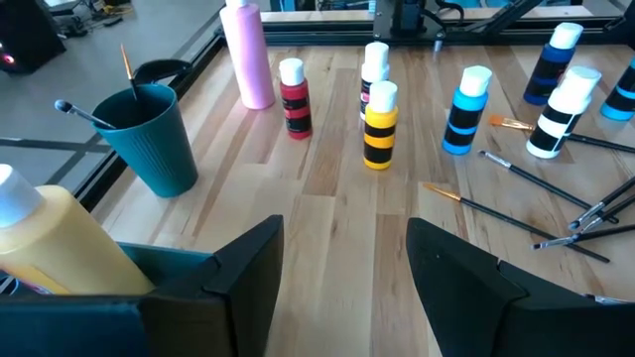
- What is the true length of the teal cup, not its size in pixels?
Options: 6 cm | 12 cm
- 12 cm
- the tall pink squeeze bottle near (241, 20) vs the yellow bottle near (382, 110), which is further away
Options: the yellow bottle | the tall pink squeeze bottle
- the tall pink squeeze bottle
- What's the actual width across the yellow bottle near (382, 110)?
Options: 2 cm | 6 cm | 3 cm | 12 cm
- 3 cm
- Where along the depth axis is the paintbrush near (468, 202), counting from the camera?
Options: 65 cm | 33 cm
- 33 cm
